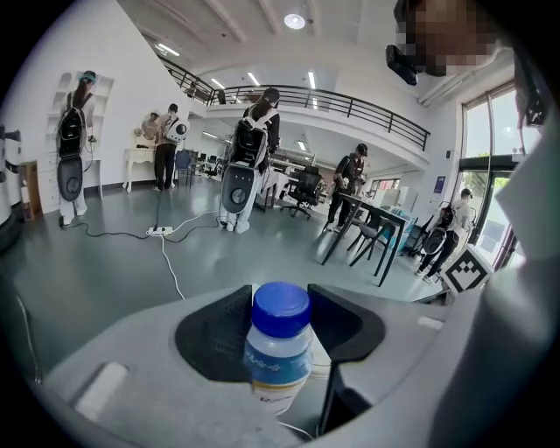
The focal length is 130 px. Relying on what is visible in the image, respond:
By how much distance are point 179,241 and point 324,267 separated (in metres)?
1.39

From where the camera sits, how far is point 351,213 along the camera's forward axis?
1.15 m

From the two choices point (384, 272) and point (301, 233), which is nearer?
point (384, 272)

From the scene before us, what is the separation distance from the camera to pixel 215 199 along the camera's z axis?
2.46 m

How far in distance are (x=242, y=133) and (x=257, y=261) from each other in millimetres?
1121

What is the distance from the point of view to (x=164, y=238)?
957 mm

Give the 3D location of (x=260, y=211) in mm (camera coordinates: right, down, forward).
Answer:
(-328, -185, 2420)

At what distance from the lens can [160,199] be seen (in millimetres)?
1688

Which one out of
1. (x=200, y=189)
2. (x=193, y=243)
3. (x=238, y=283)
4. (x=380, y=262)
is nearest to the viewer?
(x=238, y=283)

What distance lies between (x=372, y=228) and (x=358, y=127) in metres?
3.02

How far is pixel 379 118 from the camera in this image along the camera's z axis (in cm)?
271.9

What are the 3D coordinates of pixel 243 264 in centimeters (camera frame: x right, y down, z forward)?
(-27.7, 35.1, 102.0)

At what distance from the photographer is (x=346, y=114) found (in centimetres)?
302.3

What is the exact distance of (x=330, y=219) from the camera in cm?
240.3

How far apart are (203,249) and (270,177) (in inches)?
58.26

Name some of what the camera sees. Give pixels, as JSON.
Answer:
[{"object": "bottle", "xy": [278, 346]}]

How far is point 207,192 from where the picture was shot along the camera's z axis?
8.862 feet

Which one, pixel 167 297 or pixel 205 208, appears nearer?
pixel 167 297
